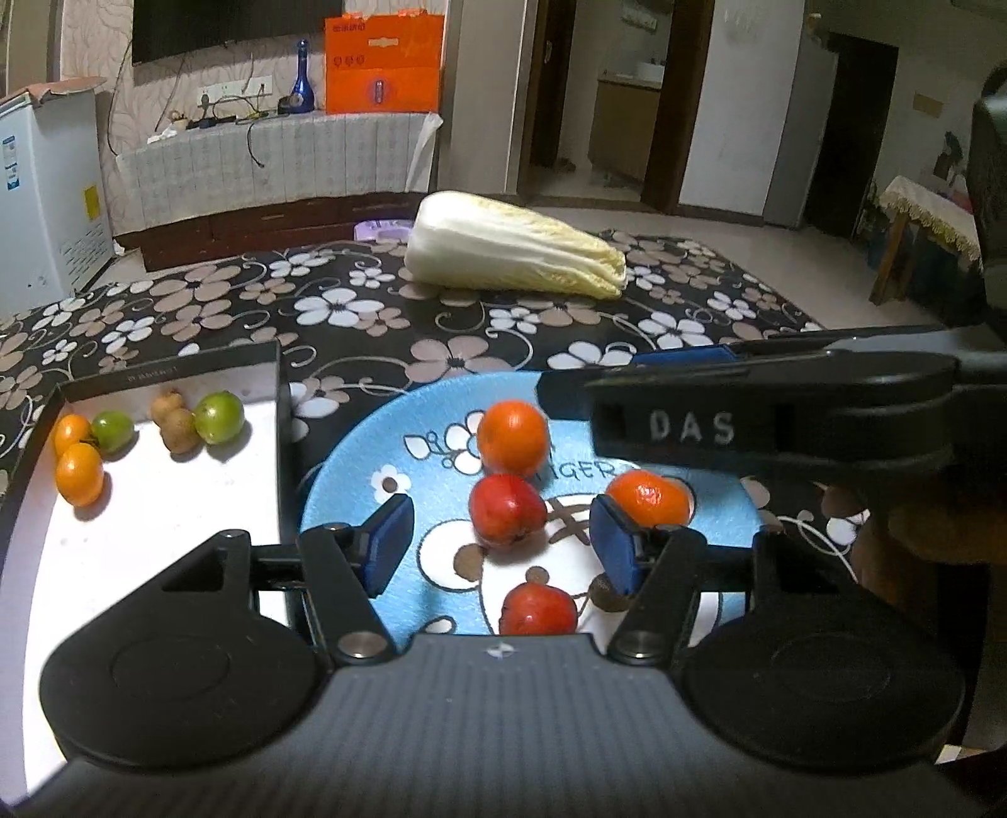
How wide is the red fruit seen at (505, 506) from the gripper's point of view? I need it in cm. Answer in a sentence. Answer: In reality, the red fruit seen at (505, 506) is 3.1 centimeters wide.
From where this photo was taken, how far away is the blue plate? I need it in cm. Answer in a sentence. Answer: Relative to the camera, the blue plate sits at a depth of 24.3 centimeters.
How far off is the red fruit seen at (505, 506) from whoever took this picture? I need it in cm. Answer in a sentence. Answer: Relative to the camera, the red fruit seen at (505, 506) sits at a depth of 19.6 centimeters.
How far do you reckon the box seen at (382, 61) is from the red fruit seen at (505, 506)? I need it in cm. Answer in a sentence. Answer: A string stretched from the box seen at (382, 61) to the red fruit seen at (505, 506) would measure 166.8 centimeters.
